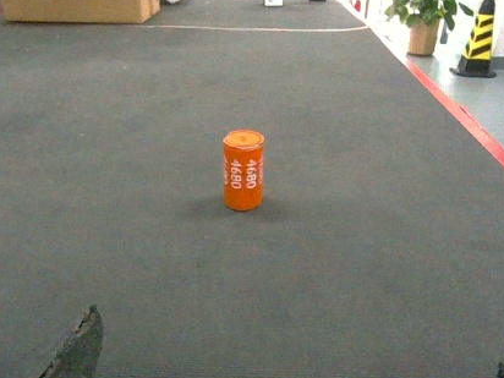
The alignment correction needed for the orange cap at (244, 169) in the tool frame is 0.3 inches to the left and 6.1 inches down.
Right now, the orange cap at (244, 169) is 17.0 inches from the gripper tips.
